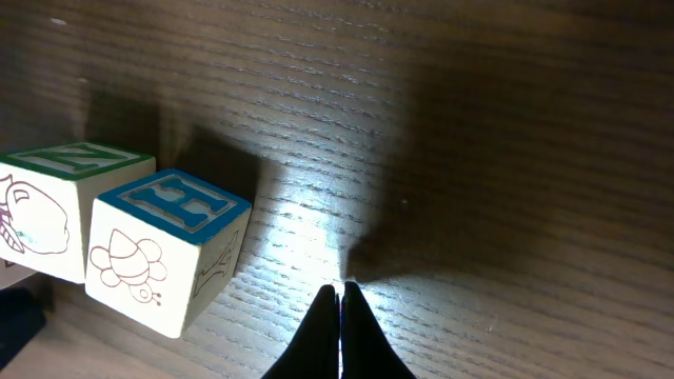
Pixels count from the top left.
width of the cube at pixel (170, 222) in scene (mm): 40
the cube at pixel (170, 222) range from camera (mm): 83
